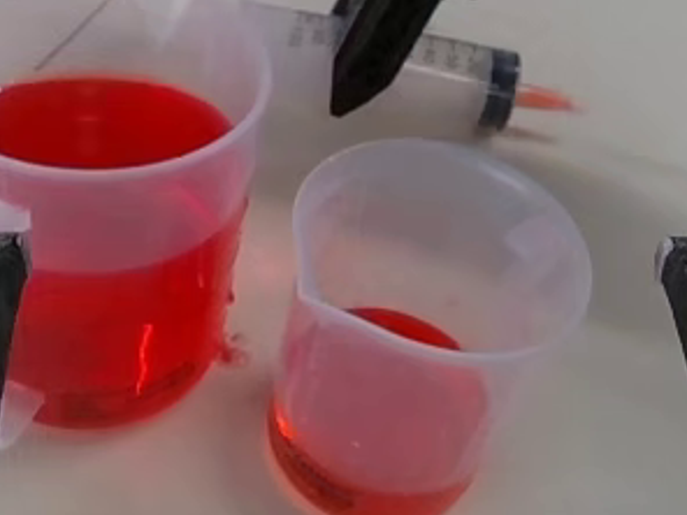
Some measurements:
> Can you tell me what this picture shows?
Two clear plastic beakers holding red liquid stand on a pale surface, with a syringe lying behind them and dark gripper parts at the edges of the view.
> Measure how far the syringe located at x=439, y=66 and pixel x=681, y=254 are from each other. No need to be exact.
276 mm
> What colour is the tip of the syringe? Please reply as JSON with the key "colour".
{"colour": "orange"}
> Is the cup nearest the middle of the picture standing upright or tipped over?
It is standing upright.
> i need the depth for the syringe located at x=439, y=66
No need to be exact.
365 mm
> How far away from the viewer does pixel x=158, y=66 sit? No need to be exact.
265 mm
